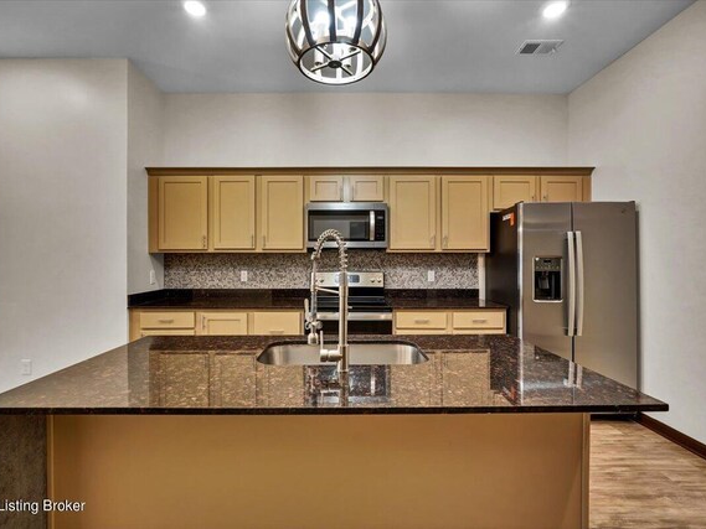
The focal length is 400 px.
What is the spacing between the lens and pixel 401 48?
3.26m

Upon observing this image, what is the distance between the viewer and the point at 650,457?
2700mm

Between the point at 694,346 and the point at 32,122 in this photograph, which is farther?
the point at 32,122

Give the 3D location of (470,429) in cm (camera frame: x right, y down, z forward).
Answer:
(40, 56, 137)

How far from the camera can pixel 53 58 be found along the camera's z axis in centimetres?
338

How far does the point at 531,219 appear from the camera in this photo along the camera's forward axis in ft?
10.6

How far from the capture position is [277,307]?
139 inches

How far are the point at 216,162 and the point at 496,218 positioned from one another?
2.83 meters

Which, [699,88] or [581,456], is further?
[699,88]

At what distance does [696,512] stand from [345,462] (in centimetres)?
206

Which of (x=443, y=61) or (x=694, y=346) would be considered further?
(x=443, y=61)

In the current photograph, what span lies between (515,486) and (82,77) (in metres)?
4.21

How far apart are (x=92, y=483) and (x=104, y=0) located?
9.59 ft

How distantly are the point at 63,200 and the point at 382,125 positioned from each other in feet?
9.83

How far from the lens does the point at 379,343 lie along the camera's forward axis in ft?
6.18

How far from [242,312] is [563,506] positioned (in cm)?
275

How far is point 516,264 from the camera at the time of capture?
3316 millimetres

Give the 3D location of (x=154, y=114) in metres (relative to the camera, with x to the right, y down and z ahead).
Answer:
(-1.94, -1.47, 3.89)

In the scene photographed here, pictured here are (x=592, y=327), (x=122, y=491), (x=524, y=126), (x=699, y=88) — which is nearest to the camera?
(x=122, y=491)

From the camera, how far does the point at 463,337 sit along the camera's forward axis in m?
2.05

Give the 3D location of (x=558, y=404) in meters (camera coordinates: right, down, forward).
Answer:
(0.55, 0.37, 1.09)

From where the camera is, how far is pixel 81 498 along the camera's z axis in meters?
1.34

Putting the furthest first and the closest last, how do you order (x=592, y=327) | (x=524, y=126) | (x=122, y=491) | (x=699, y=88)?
1. (x=524, y=126)
2. (x=592, y=327)
3. (x=699, y=88)
4. (x=122, y=491)
